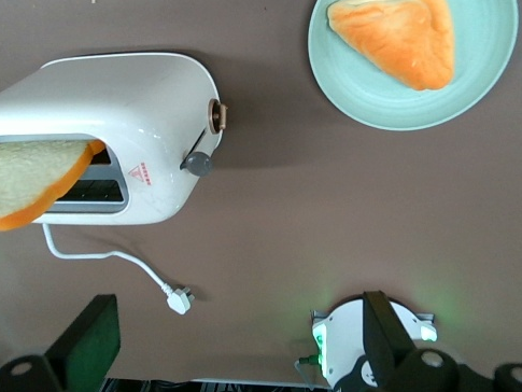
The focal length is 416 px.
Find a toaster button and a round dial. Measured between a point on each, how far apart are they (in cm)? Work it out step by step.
Toaster button: at (198, 162), depth ≈ 37.5 cm
Round dial: at (216, 114), depth ≈ 46.2 cm
Difference across the image ≈ 5.0 cm
Depth difference = 46.2 - 37.5 = 8.7 cm
Total distance = √(difference across the image² + depth difference²) = √(5.0² + 8.7²) = 10.0 cm
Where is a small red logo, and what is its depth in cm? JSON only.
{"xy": [142, 173], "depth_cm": 36.8}
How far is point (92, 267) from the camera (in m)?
0.693
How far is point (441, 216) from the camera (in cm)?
54.1
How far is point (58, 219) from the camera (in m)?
0.418
